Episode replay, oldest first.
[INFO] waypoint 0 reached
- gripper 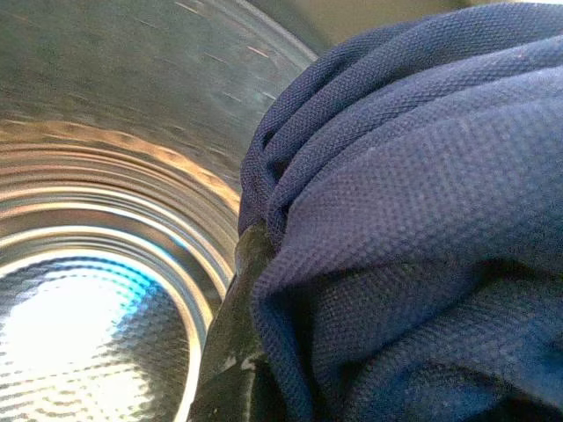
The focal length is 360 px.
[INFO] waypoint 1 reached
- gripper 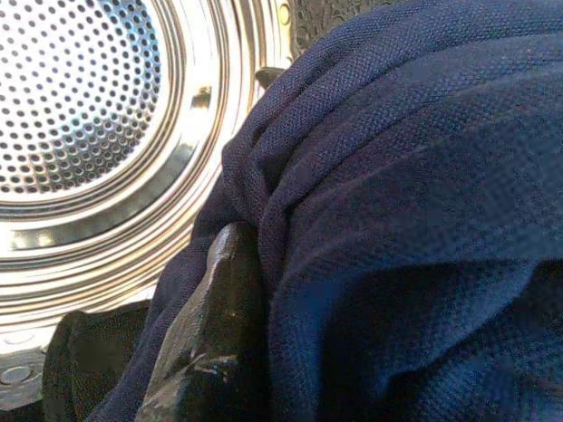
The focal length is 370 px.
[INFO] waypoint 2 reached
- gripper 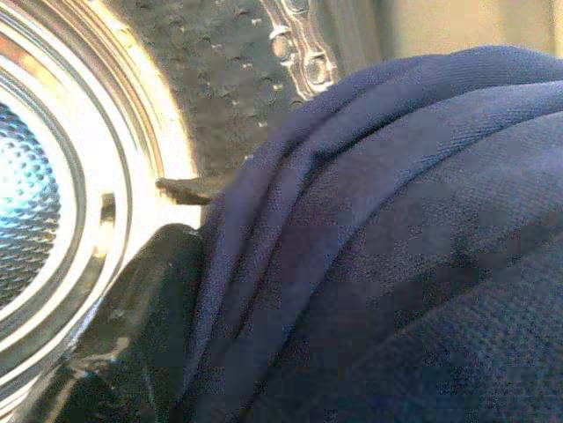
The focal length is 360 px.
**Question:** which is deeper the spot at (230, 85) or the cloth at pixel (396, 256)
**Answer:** spot at (230, 85)

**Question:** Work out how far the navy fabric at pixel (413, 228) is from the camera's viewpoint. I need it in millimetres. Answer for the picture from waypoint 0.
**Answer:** 48

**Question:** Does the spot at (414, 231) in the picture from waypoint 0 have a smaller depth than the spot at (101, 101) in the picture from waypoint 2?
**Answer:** yes

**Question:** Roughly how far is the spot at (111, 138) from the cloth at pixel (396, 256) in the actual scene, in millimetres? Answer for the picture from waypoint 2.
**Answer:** 493

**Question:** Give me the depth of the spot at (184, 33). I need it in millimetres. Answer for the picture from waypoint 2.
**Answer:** 399

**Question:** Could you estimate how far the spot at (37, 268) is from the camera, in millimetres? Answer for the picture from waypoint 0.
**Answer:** 455

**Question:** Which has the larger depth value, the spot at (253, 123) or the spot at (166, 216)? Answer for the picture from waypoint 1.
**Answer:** spot at (166, 216)

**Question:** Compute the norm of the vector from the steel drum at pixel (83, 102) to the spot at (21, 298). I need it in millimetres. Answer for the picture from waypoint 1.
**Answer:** 237

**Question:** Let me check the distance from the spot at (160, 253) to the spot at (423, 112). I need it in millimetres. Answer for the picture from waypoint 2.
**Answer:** 63

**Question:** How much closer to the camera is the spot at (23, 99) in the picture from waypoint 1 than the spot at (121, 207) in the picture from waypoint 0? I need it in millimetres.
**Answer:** 78

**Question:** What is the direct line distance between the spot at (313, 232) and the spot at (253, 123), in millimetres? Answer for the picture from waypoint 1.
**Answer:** 40

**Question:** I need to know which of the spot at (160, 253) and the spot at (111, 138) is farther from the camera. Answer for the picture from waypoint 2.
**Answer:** spot at (111, 138)

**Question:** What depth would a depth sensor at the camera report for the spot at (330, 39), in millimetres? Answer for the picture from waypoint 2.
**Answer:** 306

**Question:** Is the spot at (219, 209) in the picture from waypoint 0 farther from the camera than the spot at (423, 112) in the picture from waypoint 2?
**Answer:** yes

